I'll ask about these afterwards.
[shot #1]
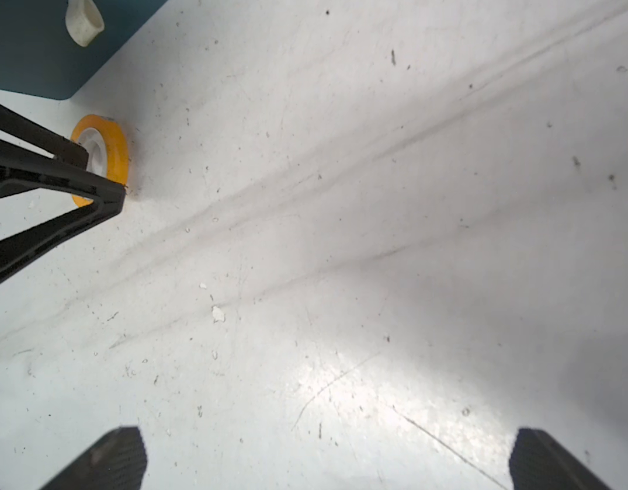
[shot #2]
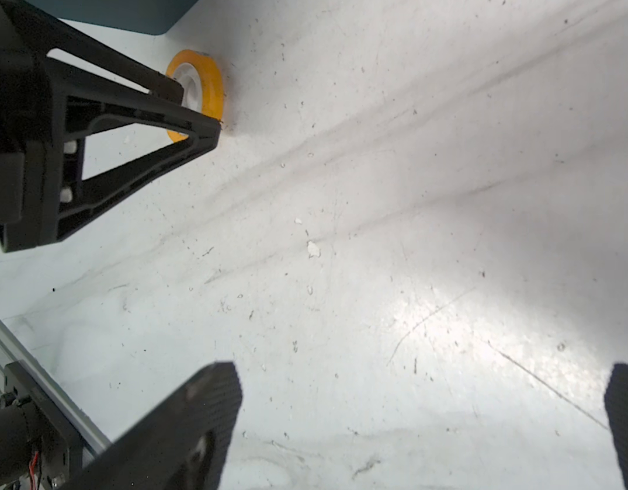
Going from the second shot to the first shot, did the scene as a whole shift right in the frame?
no
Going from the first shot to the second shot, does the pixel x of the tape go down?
no
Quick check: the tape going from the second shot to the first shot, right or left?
left
